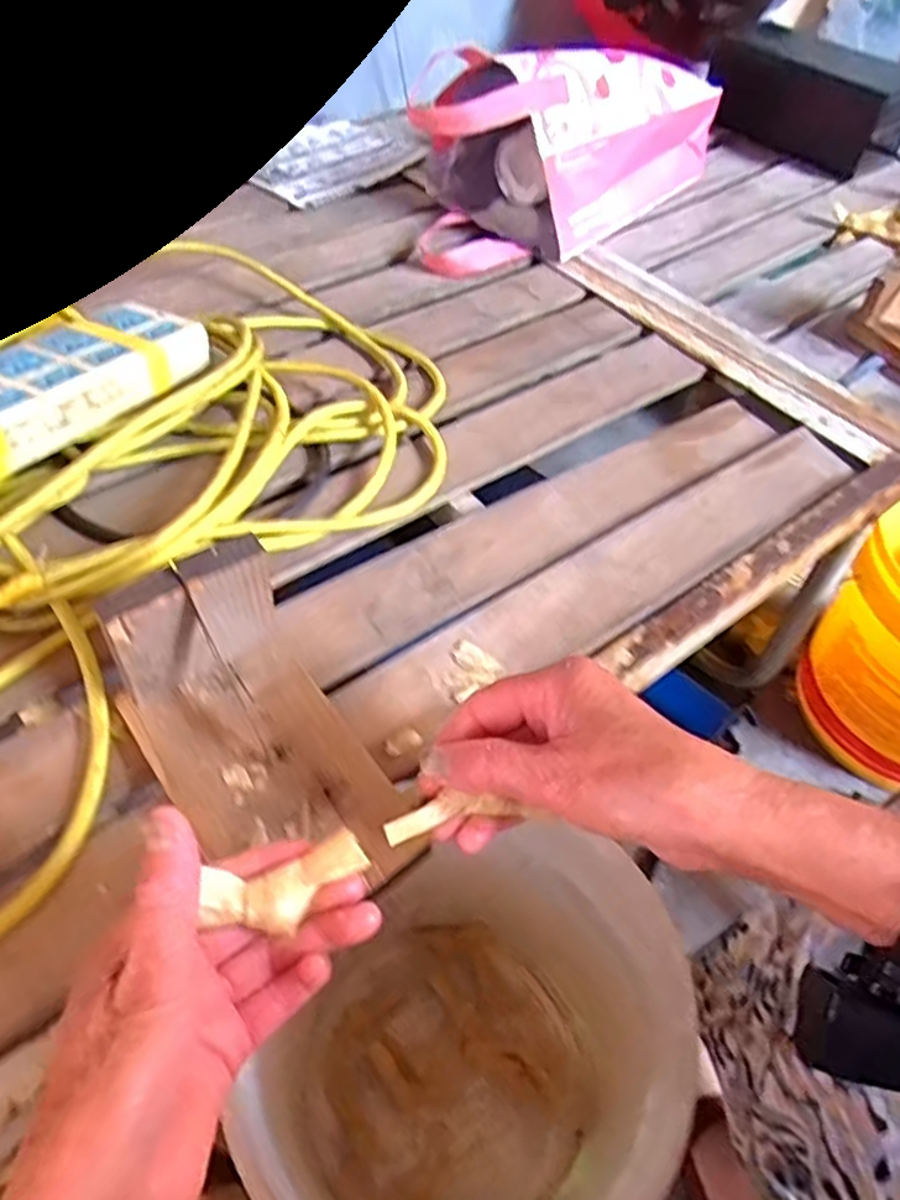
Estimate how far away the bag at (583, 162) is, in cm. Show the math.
Endpoints: (406, 115), (716, 115)
True size ≈ 30.5 cm
Size in pixels = 716 - 406 = 310 px
Focal length ≈ 770 px
Distance from the camera = focal length · true size / size in pixels = 770 · 30.5 / 310 = 75.8 cm
